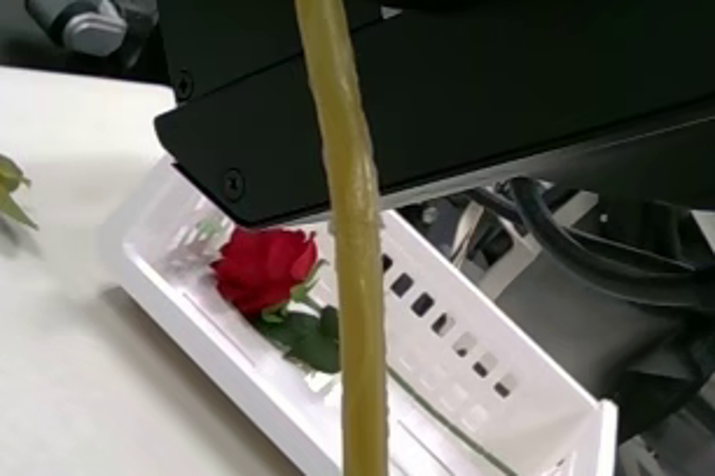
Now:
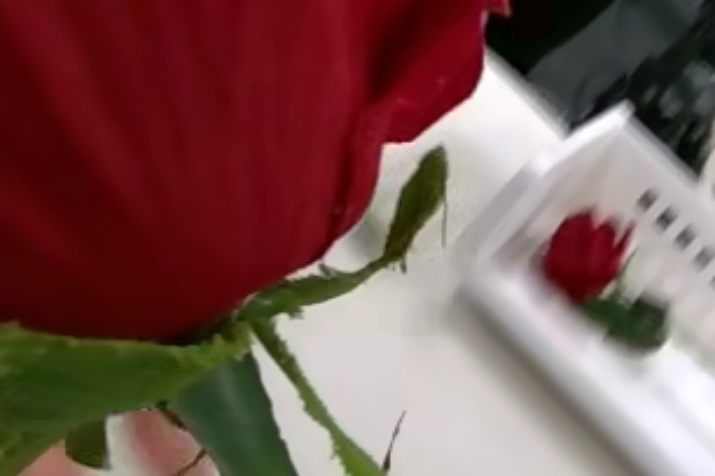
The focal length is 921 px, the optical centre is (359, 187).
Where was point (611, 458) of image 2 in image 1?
out of view
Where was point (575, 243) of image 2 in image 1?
[251, 247]
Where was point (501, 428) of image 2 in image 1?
[135, 431]
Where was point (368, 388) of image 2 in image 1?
out of view
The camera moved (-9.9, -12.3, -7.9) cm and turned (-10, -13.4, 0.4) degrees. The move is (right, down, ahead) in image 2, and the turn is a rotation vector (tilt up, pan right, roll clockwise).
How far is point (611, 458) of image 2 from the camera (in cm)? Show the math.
In image 1: out of view, so can't triangulate
Depth by eye: about 68.5 cm
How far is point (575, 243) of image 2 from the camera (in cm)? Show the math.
In image 1: (251, 247)
Lens distortion: small
Without the rotation = (251, 247) rotated by (10, 13.4, -0.4) degrees = (468, 85)
Shift in y = 85 - 243 = -158 px
Pixels from centre = 85 - 187 = -102 px
Depth = (focal length * move down - pixels from centre * move ahead) / shift = (921 * (-12.3) - (-102) * (-7.9)) / (-158) = (-11328.3 - 805.8) / (-158) = -12134.1 / (-158) = 76.8 cm
